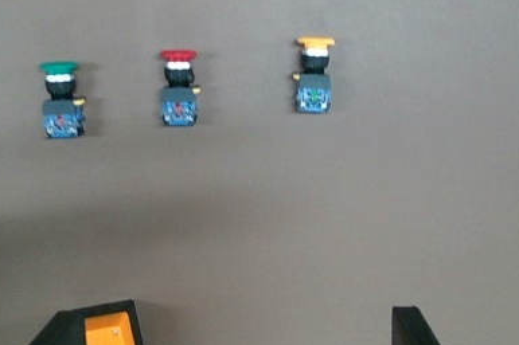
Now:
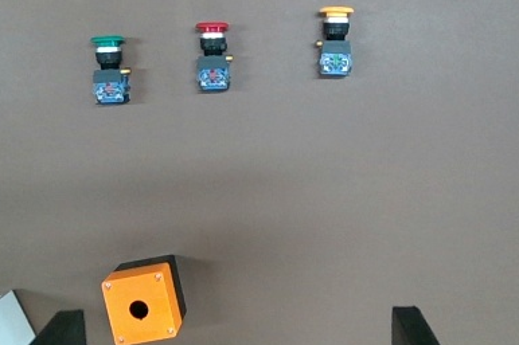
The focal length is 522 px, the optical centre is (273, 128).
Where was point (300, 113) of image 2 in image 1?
[274, 150]
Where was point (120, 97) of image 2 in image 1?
[73, 131]
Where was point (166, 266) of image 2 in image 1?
[124, 316]
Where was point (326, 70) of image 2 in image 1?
[303, 106]
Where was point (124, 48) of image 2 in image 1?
[78, 75]
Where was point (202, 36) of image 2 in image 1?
[167, 66]
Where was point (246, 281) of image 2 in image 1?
[212, 327]
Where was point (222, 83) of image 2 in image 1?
[188, 119]
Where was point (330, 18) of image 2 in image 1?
[308, 49]
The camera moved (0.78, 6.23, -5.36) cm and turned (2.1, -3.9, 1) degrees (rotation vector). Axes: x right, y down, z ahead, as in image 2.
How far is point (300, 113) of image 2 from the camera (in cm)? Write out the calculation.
Same point in image 1: (274, 150)
Lens distortion: small
Corrected for the turn = (274, 150) rotated by (-2.1, 3.9, -1) degrees = (310, 169)
Disparity in y = 169 - 113 = 56 px
Pixels from centre = 169 - 128 = 41 px
Depth = (focal length × move down - pixels from centre × move ahead) / disparity = (522 × 6.23 - 41 × (-5.36)) / 56 = (3252.06 - (-219.76)) / 56 = 3471.82 / 56 = 62.0 cm
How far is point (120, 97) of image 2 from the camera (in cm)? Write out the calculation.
Same point in image 1: (73, 131)
Lens distortion: small
Corrected for the turn = (73, 131) rotated by (-2.1, 3.9, -1) degrees = (113, 153)
Disparity in y = 153 - 97 = 56 px
Pixels from centre = 153 - 128 = 25 px
Depth = (focal length × move down - pixels from centre × move ahead) / disparity = (522 × 6.23 - 25 × (-5.36)) / 56 = (3252.06 - (-134)) / 56 = 3386.06 / 56 = 60.5 cm
